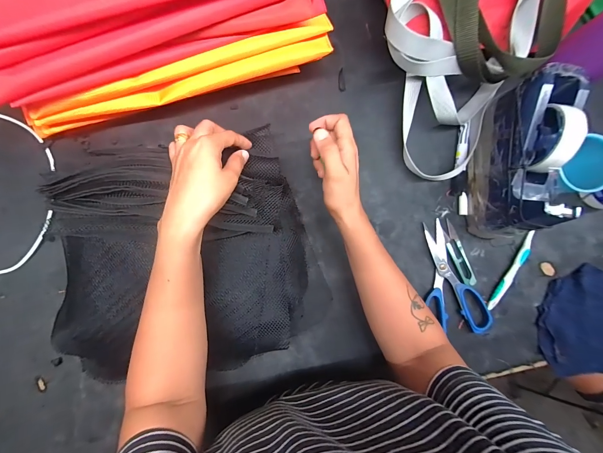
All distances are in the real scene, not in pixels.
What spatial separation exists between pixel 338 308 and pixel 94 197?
358 millimetres

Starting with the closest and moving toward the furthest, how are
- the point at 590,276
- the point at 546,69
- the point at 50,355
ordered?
the point at 546,69 < the point at 50,355 < the point at 590,276

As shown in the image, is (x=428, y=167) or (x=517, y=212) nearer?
(x=517, y=212)

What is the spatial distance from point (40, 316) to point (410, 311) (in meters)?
0.50

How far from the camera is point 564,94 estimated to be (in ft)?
1.10

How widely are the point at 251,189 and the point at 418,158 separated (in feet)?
0.89

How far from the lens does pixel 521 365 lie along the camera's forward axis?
1.328 ft

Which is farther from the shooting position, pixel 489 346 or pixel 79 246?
pixel 489 346

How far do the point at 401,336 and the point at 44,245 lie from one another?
49.9 centimetres

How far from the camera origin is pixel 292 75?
41.1cm

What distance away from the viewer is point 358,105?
418 mm

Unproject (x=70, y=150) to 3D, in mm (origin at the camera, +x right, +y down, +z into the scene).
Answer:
(-336, -110, 390)

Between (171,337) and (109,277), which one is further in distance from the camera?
(109,277)

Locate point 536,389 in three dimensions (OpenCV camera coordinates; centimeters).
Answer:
(97.6, 67.7, 111.3)

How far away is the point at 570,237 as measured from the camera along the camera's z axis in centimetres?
43.0

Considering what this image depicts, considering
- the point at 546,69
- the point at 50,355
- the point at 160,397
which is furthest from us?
the point at 50,355

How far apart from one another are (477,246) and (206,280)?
0.41 meters

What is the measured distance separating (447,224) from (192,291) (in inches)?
14.76

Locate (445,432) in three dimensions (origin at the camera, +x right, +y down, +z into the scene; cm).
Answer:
(11.2, 15.9, 20.8)

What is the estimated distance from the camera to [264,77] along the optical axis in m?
0.41

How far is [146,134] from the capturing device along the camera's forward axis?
1.323ft

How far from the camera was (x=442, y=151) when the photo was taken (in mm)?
424

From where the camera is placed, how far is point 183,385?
0.911 ft
